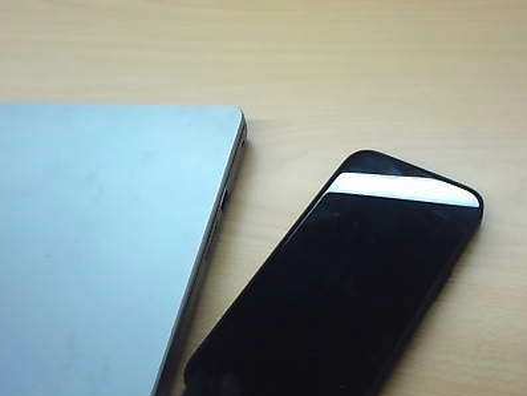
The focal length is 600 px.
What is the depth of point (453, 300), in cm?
28.7
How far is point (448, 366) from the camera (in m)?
0.27
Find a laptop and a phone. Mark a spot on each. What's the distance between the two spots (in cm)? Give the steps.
Laptop: pixel (28, 274), depth ~ 31.7 cm
Phone: pixel (359, 289), depth ~ 28.8 cm
Offset across the image ~ 16.9 cm
Depth offset = 31.7 - 28.8 = 2.9 cm
Straight-line distance = sqrt(offset across the image**2 + depth offset**2) = sqrt(16.9**2 + 2.9**2) = 17.1 cm
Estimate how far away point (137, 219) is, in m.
0.33
